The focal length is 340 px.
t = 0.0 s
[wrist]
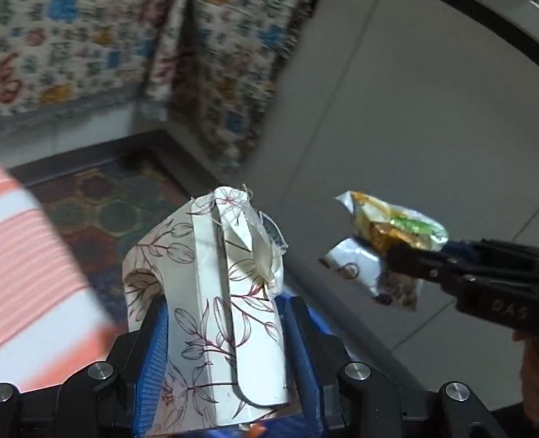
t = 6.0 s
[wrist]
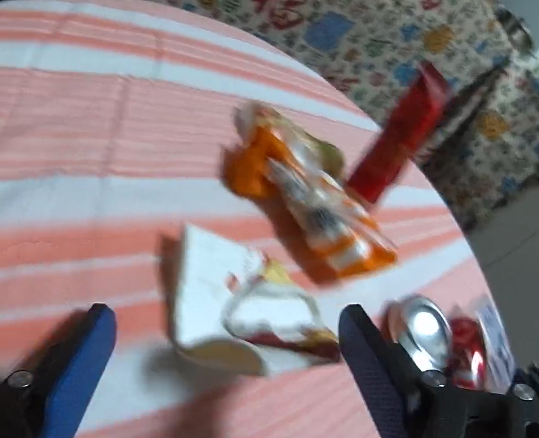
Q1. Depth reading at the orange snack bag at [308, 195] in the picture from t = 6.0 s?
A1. 18.6 cm from the camera.

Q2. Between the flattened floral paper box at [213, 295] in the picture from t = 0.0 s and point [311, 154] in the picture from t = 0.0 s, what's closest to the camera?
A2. The flattened floral paper box at [213, 295] in the picture from t = 0.0 s is closer to the camera.

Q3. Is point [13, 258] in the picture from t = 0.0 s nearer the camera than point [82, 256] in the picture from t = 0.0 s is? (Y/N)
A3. Y

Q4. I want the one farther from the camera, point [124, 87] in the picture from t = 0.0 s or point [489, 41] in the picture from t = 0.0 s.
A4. Point [124, 87] in the picture from t = 0.0 s is more distant.

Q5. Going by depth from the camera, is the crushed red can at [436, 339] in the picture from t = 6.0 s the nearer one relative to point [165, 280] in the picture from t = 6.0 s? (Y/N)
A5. N

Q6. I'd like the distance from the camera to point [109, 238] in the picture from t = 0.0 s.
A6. I'd say 75.5 cm.

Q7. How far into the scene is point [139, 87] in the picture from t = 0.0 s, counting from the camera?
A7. Its depth is about 78.0 cm.

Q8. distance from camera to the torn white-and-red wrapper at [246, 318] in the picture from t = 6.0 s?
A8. I'd estimate 14.0 cm.

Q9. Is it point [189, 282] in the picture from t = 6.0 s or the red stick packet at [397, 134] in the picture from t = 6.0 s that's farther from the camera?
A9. Probably the red stick packet at [397, 134] in the picture from t = 6.0 s.

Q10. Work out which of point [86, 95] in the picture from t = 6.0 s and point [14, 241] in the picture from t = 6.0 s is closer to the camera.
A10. Point [14, 241] in the picture from t = 6.0 s is in front.

